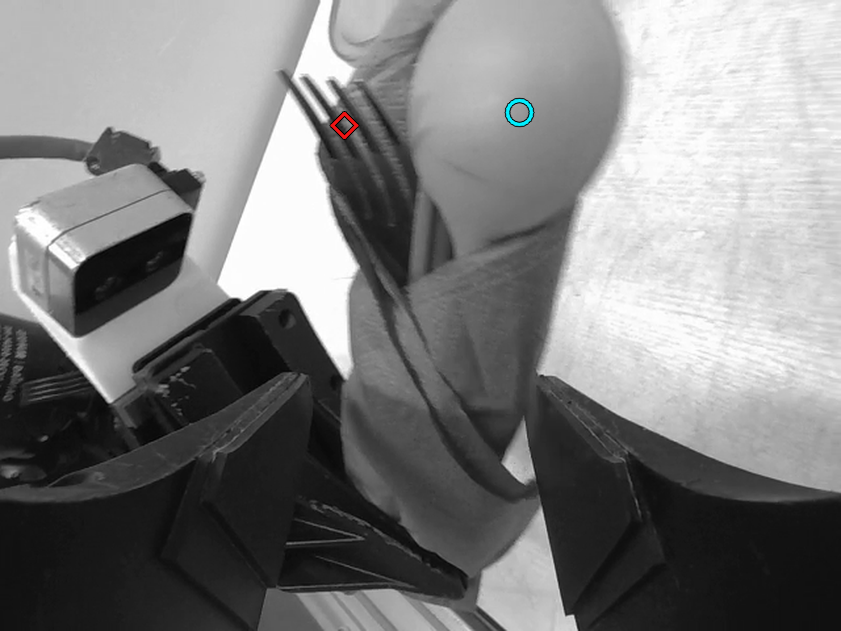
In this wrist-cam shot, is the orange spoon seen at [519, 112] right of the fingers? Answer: Yep.
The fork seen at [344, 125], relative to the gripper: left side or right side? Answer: left
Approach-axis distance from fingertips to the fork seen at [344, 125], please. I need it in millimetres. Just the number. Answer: 24
